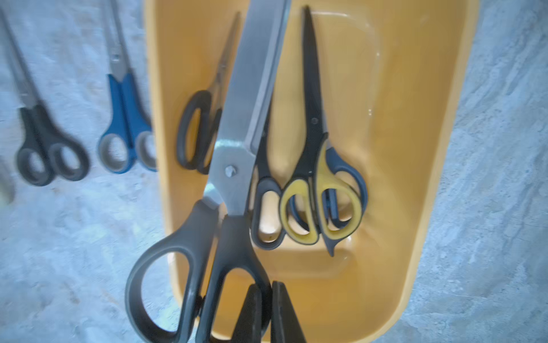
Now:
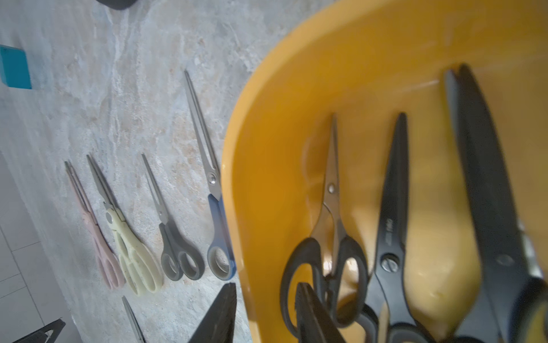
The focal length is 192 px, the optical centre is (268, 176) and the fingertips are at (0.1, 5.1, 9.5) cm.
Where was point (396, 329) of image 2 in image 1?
[261, 181]
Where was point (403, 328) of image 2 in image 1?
[265, 179]
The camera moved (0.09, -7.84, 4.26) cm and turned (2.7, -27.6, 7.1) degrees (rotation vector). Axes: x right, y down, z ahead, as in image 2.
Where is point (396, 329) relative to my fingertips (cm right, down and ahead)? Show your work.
Match in image 1: (261, 181)
Lens distortion: small
Without the rotation = (261, 181) rotated by (-2.7, 27.6, -7.1) degrees = (361, 186)
Shift in y = 186 - 329 = -143 px
Pixels from centre = 186 - 176 = 10 px
Depth = (focal length * move down - pixels from centre * move ahead) / shift = (192 * (-7.84) - 10 * 4.26) / (-143) = (-1505.28 - 42.6) / (-143) = -1547.88 / (-143) = 10.8 cm
Right of the camera ~ 7.2 cm
Down from the camera ~ 8.1 cm
Offset = (right, down, depth) - fingertips = (7.2, 8.1, 10.8) - (0.1, 5.1, 9.5) = (7.1, 3.0, 1.3) cm
If I closed now, would that point be between the fingertips? no
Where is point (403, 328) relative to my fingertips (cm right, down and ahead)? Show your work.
Match in image 1: (265, 179)
Lens distortion: small
Without the rotation = (265, 179) rotated by (-2.7, 27.6, -7.1) degrees = (366, 183)
Shift in y = 183 - 328 = -145 px
Pixels from centre = 183 - 176 = 7 px
Depth = (focal length * move down - pixels from centre * move ahead) / shift = (192 * (-7.84) - 7 * 4.26) / (-145) = (-1505.28 - 29.82) / (-145) = -1535.1 / (-145) = 10.6 cm
Right of the camera ~ 7.5 cm
Down from the camera ~ 7.8 cm
Offset = (right, down, depth) - fingertips = (7.5, 7.8, 10.6) - (0.1, 5.1, 9.5) = (7.4, 2.7, 1.1) cm
If I closed now, would that point be between the fingertips? no
